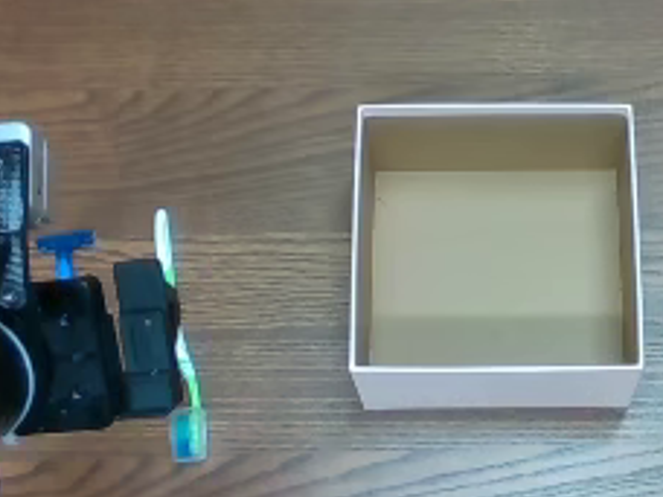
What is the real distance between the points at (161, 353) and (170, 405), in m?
0.02
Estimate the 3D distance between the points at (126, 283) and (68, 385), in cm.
5.0
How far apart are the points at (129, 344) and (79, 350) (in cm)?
2.4
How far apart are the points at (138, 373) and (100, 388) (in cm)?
2.2
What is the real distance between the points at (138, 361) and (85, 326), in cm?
3.2
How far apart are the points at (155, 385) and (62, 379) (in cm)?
3.9
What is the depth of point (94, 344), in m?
0.55
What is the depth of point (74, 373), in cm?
55.3
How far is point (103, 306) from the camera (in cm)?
55.3
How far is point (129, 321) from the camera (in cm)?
56.8
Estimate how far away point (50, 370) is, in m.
0.55
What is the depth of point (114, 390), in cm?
55.5
